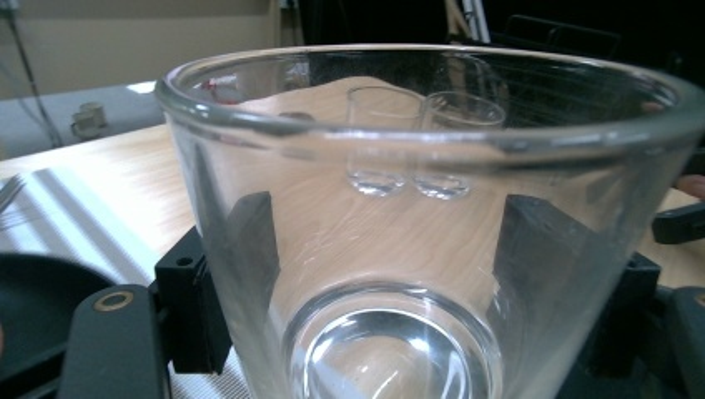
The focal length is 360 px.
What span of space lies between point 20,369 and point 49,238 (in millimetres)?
248

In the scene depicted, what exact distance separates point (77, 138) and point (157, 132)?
1.650 meters

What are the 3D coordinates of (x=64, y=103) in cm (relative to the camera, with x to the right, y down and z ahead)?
(-152.4, -50.5, 189.6)

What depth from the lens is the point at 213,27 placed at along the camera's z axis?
1.568m

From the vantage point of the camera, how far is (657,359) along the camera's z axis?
0.066 m

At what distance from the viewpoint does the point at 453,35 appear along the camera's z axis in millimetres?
373

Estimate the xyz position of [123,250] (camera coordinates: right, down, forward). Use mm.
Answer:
(-158, 35, 248)

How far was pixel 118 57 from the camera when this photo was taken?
4.399 feet

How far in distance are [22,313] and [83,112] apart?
1975mm

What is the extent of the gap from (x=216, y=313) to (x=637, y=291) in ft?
0.280

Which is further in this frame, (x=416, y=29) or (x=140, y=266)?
(x=416, y=29)

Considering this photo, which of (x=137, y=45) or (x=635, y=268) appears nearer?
(x=635, y=268)

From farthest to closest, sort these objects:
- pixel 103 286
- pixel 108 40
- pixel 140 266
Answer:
1. pixel 108 40
2. pixel 140 266
3. pixel 103 286

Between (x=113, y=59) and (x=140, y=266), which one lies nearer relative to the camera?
(x=140, y=266)

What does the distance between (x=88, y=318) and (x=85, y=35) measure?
61.97 inches

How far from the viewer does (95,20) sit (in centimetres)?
123.6

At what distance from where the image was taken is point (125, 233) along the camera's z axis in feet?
0.858

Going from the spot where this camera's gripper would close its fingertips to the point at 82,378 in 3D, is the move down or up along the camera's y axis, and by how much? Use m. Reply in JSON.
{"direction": "down", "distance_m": 0.017}

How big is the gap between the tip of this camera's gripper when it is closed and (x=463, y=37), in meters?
0.326

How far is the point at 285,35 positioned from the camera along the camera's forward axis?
6.065 feet

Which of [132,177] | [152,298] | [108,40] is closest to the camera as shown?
[152,298]

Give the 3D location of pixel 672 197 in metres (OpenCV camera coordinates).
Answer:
(0.363, -0.002, 0.405)

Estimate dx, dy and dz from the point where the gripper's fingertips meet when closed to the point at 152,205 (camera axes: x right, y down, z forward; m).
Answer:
(-0.172, -0.002, 0.179)

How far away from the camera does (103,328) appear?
0.190 ft

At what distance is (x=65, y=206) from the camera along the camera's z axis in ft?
0.911

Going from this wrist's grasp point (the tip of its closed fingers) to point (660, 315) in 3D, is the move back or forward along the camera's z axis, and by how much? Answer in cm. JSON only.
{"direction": "back", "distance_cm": 4.4}

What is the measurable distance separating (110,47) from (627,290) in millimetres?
1650
